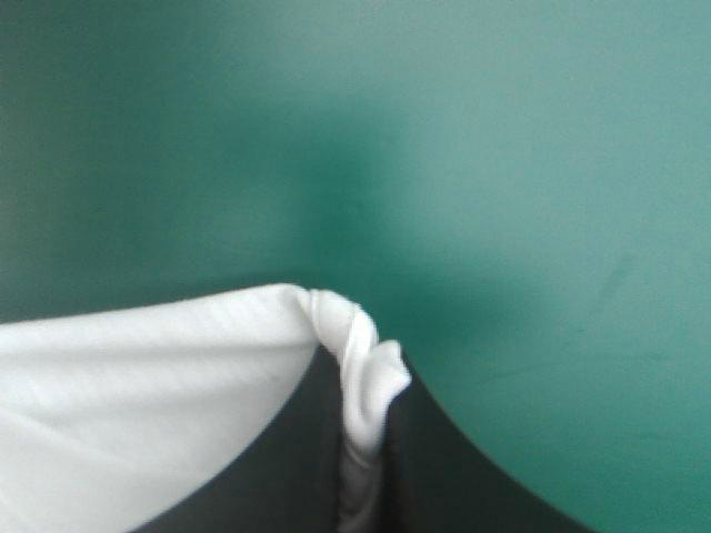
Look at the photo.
Between the spot at pixel column 689, row 200 and the spot at pixel column 556, row 156, how far is it (centimetres)? Number only.
=> 3.4
How far away from the viewer does the spot at pixel column 607, row 136 sit (centimetres)? Number only.
=> 12.6
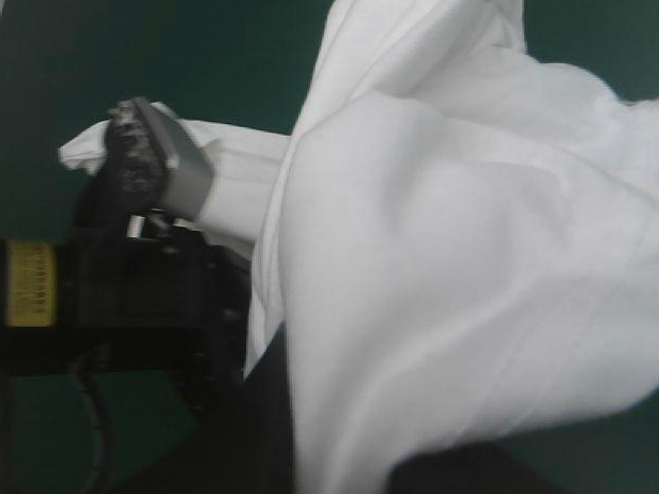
Between the spot at pixel column 125, row 43 and the spot at pixel column 526, row 32, how far is it (centimetres)? Number only.
=> 37.5
How far away from the viewer does the spot at pixel column 71, row 96 sit (centimetres)? Number only.
=> 53.7
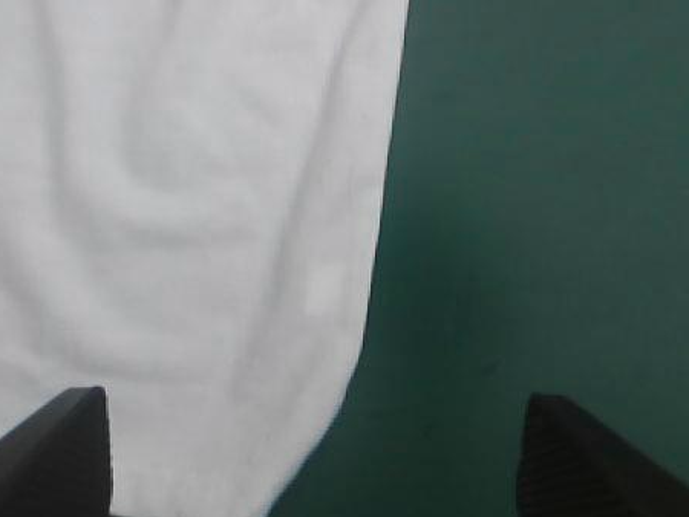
Between the spot at pixel column 319, row 305 and the spot at pixel column 464, row 282, how far is it (centimetres)? Number only.
=> 5.4
How far away from the viewer does the spot at pixel column 319, row 305 sit (centimetres)? Number only.
=> 28.4
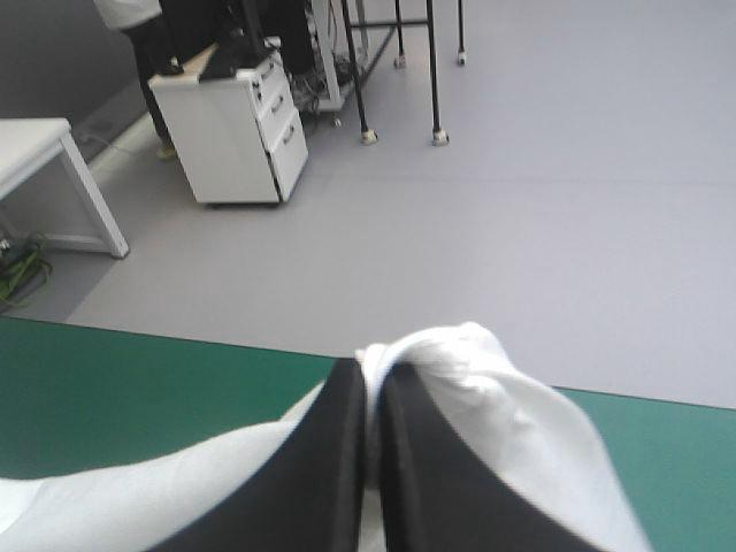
Between the spot at pixel column 408, row 129 and the spot at pixel column 165, row 107, how far is it (centimetres)? Number only.
=> 117.1
How far away from the viewer does the spot at pixel column 224, row 75 sit (centimetres)? Number only.
=> 206.6
